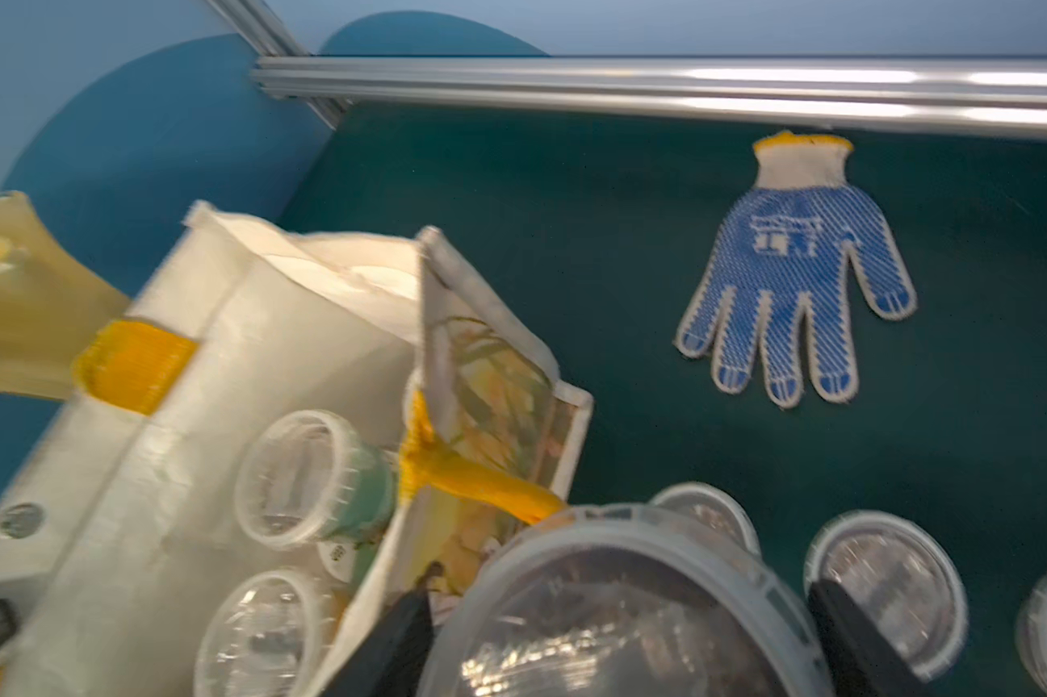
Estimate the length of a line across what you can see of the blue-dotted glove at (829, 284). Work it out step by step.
Real span ≈ 14.3 cm
Edge pixels: (718, 238), (905, 316)
Apparent span = sqrt((905 - 718)^2 + (316 - 238)^2) = 203 px
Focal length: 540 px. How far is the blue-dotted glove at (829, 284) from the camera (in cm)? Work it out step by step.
Depth = focal length * real span / apparent span = 540 * 14.3 / 203 = 38.0 cm
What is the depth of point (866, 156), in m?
0.430
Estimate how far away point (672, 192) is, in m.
0.480
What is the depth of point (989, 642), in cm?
28.7
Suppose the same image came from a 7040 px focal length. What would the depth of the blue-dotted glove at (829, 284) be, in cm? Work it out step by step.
Depth = focal length * real span / apparent span = 7040 * 14.3 / 203 = 495.9 cm
